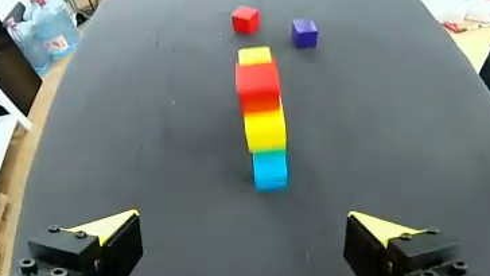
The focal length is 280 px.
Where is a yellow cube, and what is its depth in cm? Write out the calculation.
Location: (263, 127)
Opposite edges: (245, 132), (285, 126)
Apparent size = √((285 - 245)² + (132 - 126)²) = 40 px
True size ≈ 3.1 cm
Depth = focal length · true size / apparent size = 280 · 3.1 / 40 = 21.7 cm
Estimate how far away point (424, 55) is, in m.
0.364
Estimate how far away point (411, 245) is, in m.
0.067
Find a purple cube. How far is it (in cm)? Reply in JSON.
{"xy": [304, 32], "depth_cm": 37.3}
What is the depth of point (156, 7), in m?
0.521
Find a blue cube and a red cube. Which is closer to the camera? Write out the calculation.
Blue cube: at (269, 163), depth ≈ 25.7 cm
Red cube: at (257, 80), depth ≈ 20.4 cm
Depths: 20.4 < 25.7
Answer: red cube
